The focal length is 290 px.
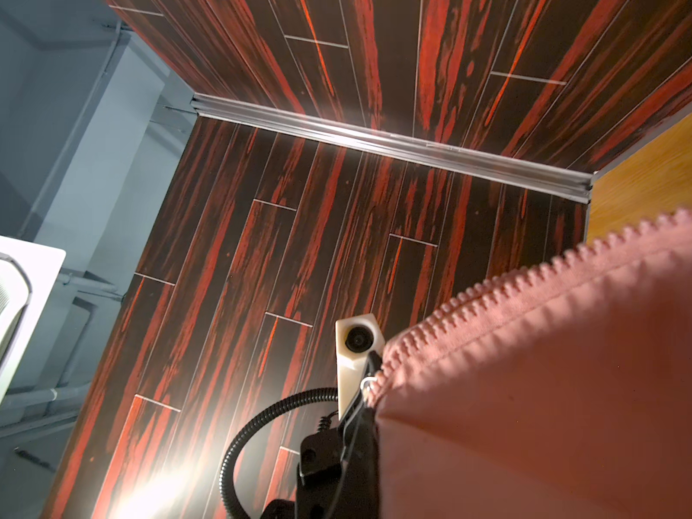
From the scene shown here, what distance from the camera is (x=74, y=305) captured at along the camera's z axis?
206.4cm

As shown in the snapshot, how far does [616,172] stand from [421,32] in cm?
40.2

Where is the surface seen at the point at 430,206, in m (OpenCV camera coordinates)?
(0.196, -0.113, 0.646)

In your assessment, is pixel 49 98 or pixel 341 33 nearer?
pixel 341 33

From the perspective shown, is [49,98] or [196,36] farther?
[49,98]

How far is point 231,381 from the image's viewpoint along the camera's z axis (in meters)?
0.647

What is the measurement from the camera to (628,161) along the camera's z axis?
43.1 cm

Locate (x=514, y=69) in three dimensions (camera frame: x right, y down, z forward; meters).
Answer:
(0.246, -0.259, 0.396)

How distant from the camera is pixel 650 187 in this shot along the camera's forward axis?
14.73 inches

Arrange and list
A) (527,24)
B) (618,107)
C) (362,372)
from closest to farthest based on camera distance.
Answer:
(362,372), (527,24), (618,107)

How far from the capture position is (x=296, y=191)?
2.314ft

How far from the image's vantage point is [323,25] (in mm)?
439

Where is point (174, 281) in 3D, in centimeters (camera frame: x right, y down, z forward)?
(-38.9, 4.8, 71.3)

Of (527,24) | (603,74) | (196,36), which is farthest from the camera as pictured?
(196,36)

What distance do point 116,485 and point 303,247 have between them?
0.588 metres

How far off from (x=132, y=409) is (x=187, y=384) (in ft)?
0.407

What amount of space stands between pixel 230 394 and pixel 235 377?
3.1cm

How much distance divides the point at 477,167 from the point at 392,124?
8.35 inches

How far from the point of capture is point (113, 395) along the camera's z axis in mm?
687

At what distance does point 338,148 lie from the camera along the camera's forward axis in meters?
0.710

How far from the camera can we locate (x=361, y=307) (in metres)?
0.629

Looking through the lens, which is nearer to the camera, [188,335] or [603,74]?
[603,74]

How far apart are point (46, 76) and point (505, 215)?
274.9 centimetres
